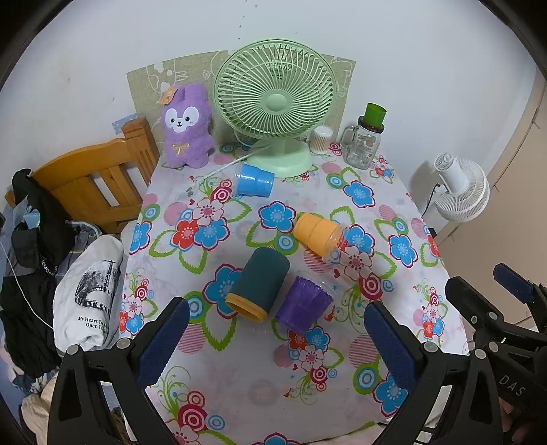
The depth at the orange cup at (318, 236) is 34.8 centimeters.
Going straight from the orange cup at (318, 236) to the flowered tabletop at (239, 377) covers 26.3 centimeters.
Measured point to point, the spot at (225, 220) and the teal cup at (260, 284) are 18.1 centimeters apart.
The depth of the flowered tabletop at (239, 377) is 27.1 centimeters.
The distance between the lens and the teal cup at (260, 284) is 30.3 centimeters.
In camera coordinates, the spot at (225, 220) has a depth of 42.6 centimeters.
